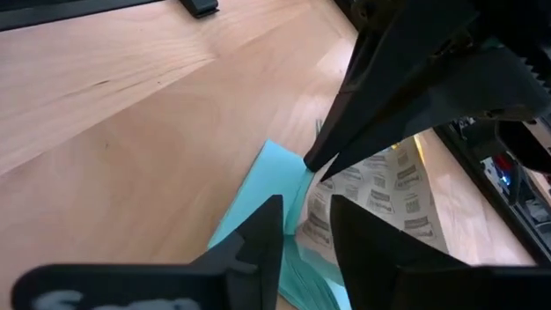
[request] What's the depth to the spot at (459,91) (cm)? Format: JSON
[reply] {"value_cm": 10.0}
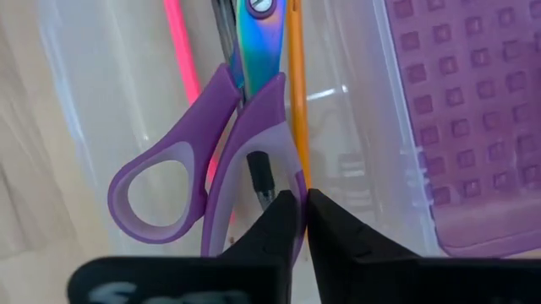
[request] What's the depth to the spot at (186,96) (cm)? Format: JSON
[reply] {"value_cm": 14.6}
